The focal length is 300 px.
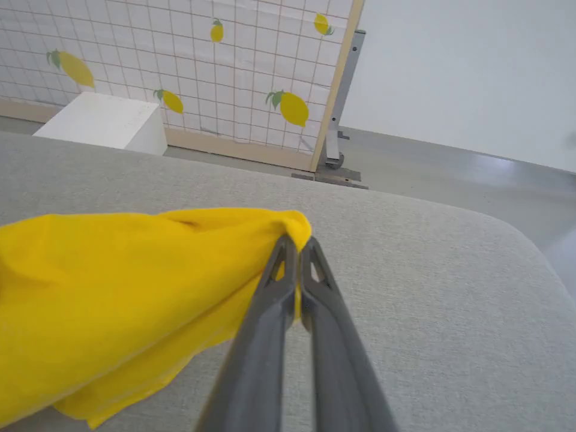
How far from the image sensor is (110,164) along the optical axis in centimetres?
33.8

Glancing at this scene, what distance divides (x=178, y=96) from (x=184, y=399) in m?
0.779

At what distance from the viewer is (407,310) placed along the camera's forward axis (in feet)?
0.876

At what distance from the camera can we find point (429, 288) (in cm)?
28.8

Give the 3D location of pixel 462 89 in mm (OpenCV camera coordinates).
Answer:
(522, -379, 877)

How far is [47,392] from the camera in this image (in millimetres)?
147

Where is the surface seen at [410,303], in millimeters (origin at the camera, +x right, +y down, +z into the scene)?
(112, 80, 273)

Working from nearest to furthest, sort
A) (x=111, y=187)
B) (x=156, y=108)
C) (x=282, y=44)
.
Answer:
(x=111, y=187) < (x=282, y=44) < (x=156, y=108)

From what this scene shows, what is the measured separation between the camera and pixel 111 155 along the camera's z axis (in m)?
0.352

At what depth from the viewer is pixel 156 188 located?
1.060 ft

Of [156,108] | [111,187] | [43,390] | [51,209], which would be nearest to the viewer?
[43,390]

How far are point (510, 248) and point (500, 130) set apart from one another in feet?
2.651

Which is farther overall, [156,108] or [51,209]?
[156,108]

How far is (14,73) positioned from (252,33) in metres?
0.694

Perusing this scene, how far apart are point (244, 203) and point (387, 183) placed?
74.8 centimetres

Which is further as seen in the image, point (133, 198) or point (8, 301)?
point (133, 198)

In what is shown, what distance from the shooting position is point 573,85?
2.716ft

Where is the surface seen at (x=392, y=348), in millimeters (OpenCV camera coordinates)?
(85, 107, 240)

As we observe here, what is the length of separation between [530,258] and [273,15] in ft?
2.111

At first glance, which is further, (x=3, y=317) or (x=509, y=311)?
(x=509, y=311)

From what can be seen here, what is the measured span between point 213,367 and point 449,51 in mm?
957

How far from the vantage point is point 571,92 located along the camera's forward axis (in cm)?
84.3

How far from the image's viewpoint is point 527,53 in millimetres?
783
